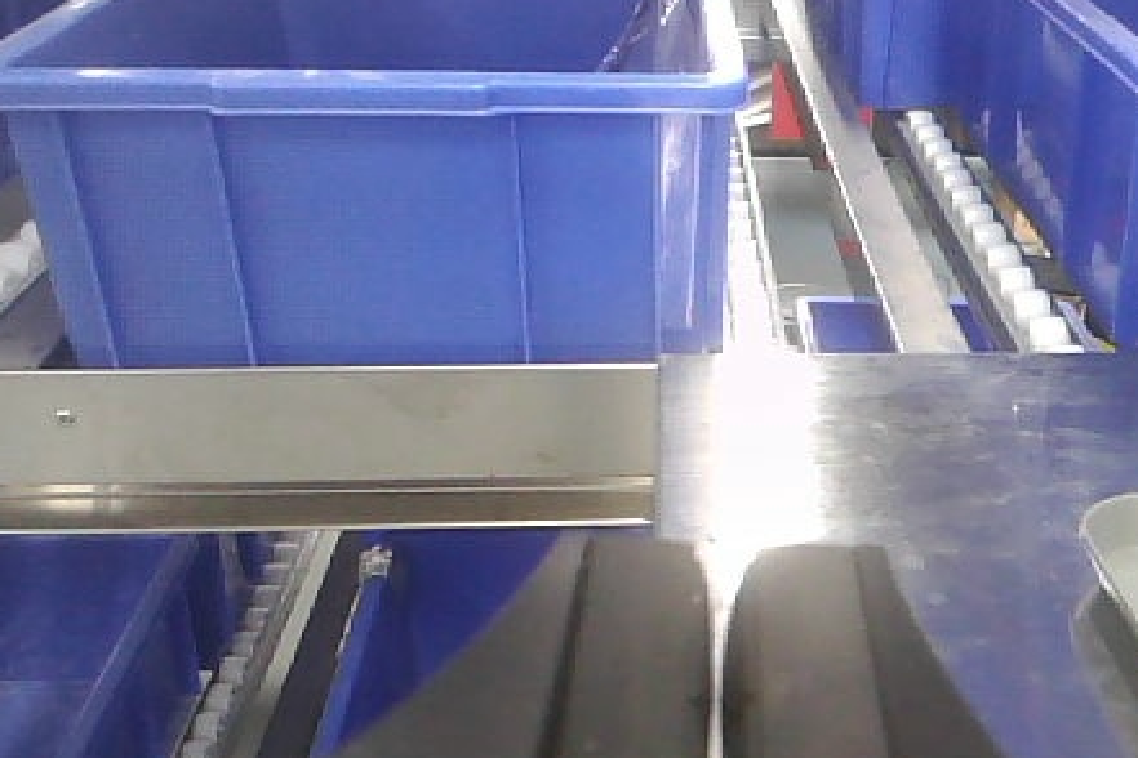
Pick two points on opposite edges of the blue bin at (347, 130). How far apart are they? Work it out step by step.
True size ≈ 31.9 cm
Edge pixels: (14, 135), (729, 126)
Size in the image = sqrt((729 - 14)^2 + (135 - 126)^2) = 715 px
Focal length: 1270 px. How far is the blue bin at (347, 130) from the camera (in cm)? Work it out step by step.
Distance = focal length * true size / size in the image = 1270 * 31.9 / 715 = 56.7 cm
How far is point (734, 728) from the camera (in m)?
0.091
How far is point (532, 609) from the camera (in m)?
0.104
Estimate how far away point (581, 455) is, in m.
0.647
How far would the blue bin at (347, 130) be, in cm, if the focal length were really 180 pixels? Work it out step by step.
Distance = focal length * true size / size in the image = 180 * 31.9 / 715 = 8.0 cm
